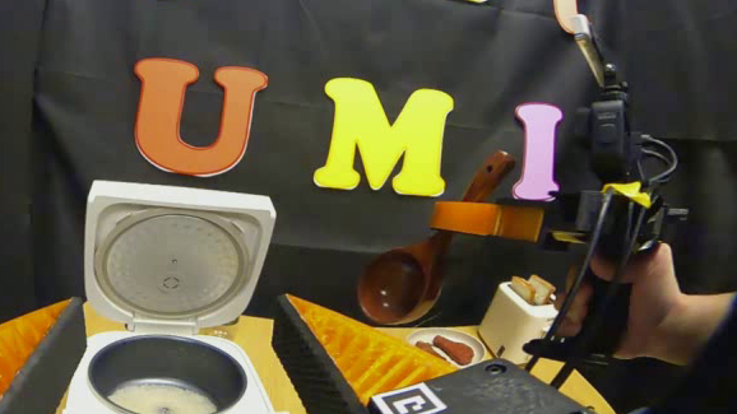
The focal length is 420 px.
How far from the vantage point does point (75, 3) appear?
0.649 metres

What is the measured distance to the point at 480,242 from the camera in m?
1.069

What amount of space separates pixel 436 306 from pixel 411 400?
1.042m

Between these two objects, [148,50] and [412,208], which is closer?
[148,50]

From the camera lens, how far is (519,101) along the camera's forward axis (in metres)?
1.028

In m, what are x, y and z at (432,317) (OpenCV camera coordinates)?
(0.198, 0.339, 1.083)

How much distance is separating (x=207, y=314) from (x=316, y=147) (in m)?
0.520

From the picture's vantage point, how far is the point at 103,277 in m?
0.418

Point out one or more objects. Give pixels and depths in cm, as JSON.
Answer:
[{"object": "dark inner pot", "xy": [162, 380], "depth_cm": 50.0}]

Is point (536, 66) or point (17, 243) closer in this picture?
point (17, 243)

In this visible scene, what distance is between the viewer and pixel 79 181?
750 millimetres

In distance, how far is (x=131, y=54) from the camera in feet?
2.460

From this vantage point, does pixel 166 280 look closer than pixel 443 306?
Yes

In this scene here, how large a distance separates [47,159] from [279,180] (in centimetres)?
56.0

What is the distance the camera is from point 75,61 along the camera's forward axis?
68.8 centimetres

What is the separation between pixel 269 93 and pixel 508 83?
0.624 m

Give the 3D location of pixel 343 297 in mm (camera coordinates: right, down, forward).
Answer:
(-47, 252, 999)

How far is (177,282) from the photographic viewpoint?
473mm
